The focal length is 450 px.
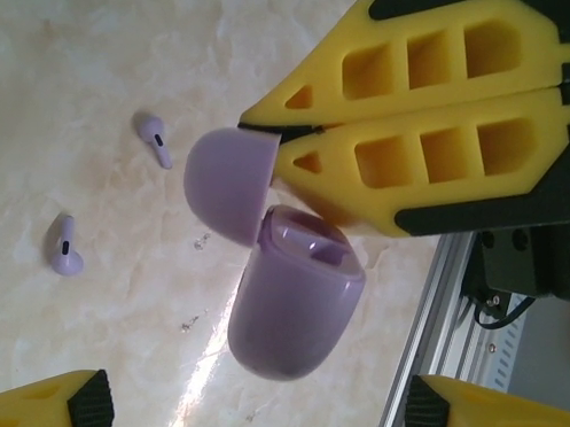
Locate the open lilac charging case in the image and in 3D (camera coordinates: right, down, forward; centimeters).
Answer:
(293, 296), at (0.1, 1.5, 8.0)

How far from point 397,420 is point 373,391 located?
0.039 metres

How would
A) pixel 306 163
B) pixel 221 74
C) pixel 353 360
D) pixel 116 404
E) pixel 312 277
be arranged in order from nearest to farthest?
pixel 312 277, pixel 306 163, pixel 116 404, pixel 221 74, pixel 353 360

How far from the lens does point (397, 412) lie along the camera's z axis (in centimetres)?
38.5

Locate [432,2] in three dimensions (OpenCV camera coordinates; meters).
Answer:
(0.029, -0.042, 0.093)

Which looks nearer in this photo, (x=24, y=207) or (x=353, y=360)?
(x=24, y=207)

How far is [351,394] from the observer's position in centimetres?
35.8

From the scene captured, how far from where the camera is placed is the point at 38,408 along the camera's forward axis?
71 millimetres

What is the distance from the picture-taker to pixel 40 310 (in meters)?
0.234

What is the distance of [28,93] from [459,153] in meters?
0.237

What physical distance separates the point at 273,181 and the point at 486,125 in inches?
1.77

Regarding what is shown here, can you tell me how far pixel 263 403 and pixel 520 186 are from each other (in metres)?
0.266

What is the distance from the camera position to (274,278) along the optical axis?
80 millimetres

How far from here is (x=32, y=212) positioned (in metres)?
0.237

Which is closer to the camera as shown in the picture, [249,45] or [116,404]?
[116,404]

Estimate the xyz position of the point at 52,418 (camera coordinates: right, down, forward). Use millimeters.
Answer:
(-38, 33, 69)

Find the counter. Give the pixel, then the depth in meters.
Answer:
(0, 55), 0.236 meters

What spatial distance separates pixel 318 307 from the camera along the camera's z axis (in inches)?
3.15

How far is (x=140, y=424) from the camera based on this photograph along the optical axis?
0.259m
